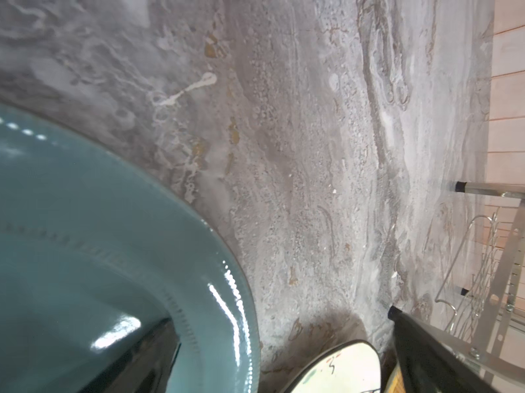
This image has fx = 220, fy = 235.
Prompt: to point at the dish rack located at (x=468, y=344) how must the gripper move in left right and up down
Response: right 7.2 inches; down 4.9 inches

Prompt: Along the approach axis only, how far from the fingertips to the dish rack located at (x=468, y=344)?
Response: 2.8 inches

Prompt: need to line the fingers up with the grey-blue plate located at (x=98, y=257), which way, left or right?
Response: left

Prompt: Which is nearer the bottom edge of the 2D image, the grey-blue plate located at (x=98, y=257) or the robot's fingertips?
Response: the robot's fingertips

